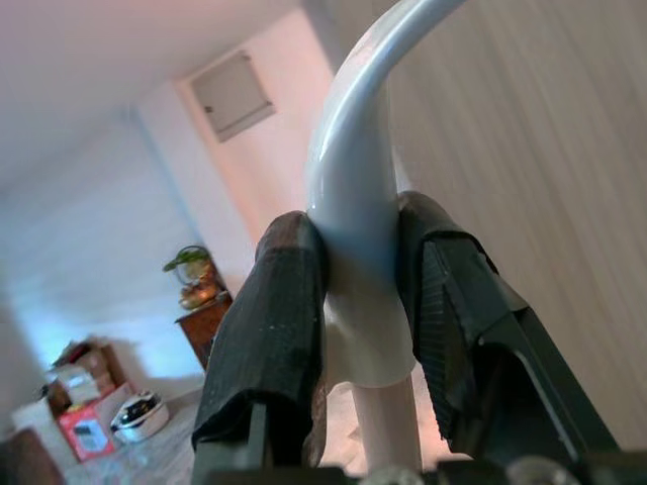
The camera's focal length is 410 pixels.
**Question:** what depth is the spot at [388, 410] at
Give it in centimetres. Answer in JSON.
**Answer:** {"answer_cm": 11.1}

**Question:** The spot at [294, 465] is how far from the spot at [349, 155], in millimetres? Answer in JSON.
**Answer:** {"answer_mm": 78}

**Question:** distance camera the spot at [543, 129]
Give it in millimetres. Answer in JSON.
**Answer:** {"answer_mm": 623}

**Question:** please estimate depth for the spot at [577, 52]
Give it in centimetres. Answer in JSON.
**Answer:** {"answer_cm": 59.0}

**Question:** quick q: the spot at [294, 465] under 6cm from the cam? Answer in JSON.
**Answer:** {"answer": false}

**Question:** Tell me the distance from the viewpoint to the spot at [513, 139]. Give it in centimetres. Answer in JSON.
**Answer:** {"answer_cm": 63.6}

